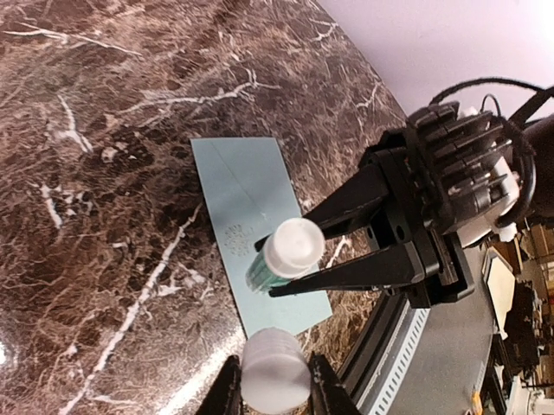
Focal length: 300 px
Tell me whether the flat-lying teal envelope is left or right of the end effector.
left

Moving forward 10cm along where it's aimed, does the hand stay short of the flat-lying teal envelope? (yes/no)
yes

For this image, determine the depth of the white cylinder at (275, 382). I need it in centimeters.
8.0cm

